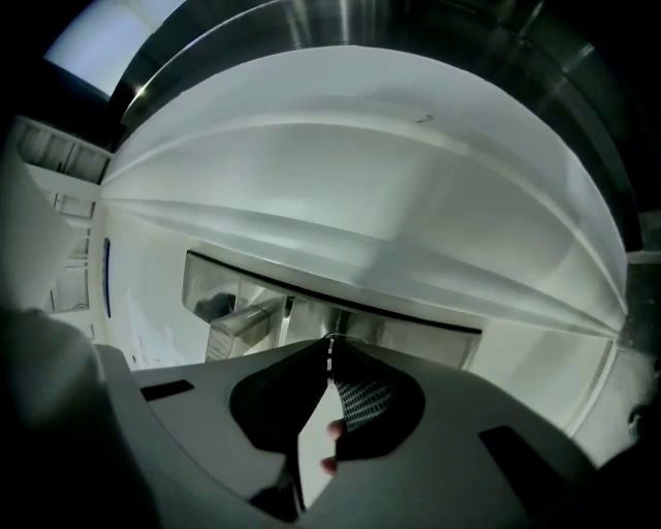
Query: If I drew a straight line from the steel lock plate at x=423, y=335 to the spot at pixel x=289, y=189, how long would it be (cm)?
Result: Approximately 14.7 centimeters.
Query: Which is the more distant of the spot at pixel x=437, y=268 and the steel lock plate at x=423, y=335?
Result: The steel lock plate at x=423, y=335.
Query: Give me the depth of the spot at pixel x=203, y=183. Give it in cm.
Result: Approximately 10.7 centimeters.
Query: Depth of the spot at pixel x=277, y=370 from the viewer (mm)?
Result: Approximately 62 millimeters.
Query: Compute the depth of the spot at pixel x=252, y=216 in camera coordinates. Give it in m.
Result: Approximately 0.104 meters.
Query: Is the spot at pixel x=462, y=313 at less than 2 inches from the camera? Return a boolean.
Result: False
